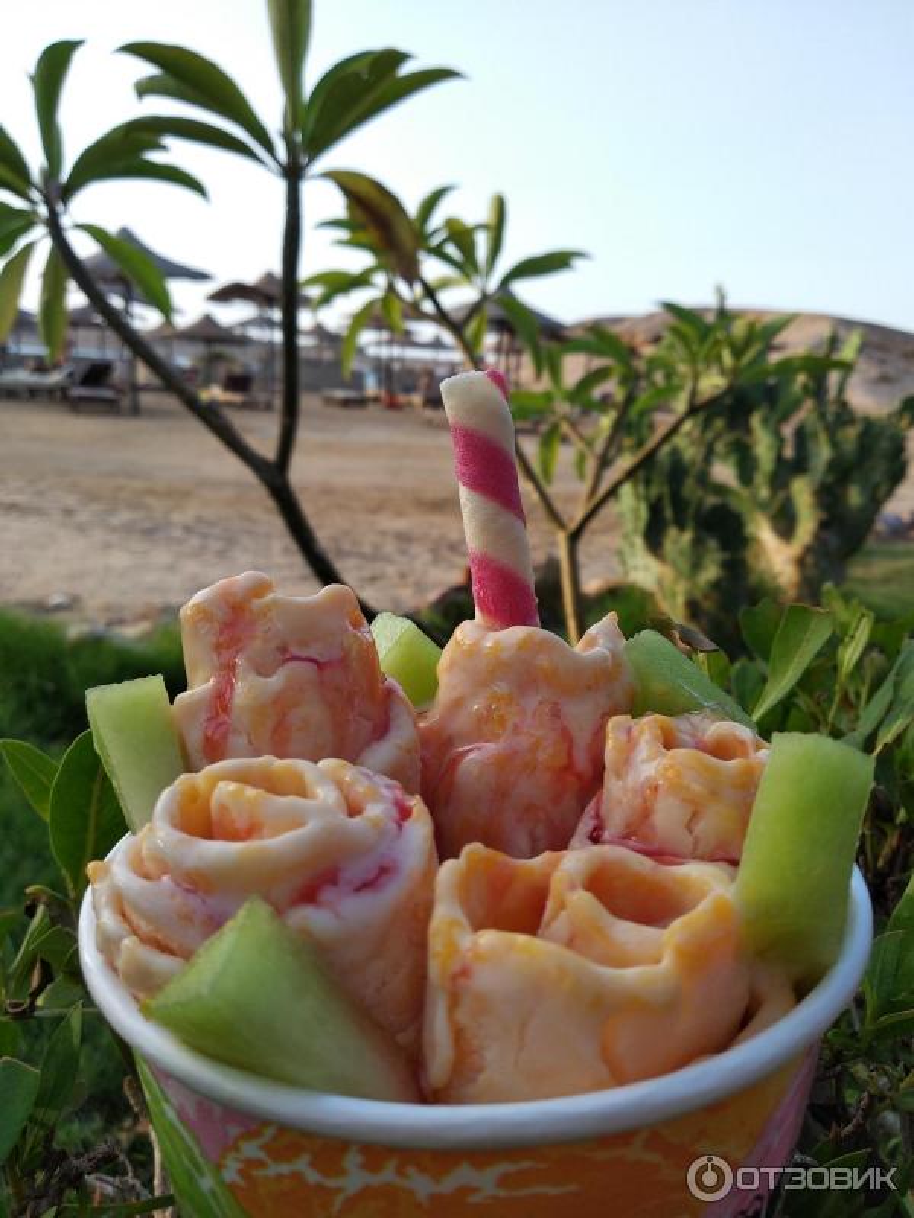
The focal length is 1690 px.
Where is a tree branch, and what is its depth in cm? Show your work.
Pixel: (210, 413)
Endpoints: (46, 200), (372, 614)
Size in pixels = sqrt((372 - 46)**2 + (614 - 200)**2) = 527 px
Physical size ~ 45.0 cm
Distance from the camera = focal length * physical size / size in pixels = 1690 * 45.0 / 527 = 144.3 cm
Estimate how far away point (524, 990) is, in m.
0.562
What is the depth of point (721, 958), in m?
0.579
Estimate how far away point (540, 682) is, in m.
0.690
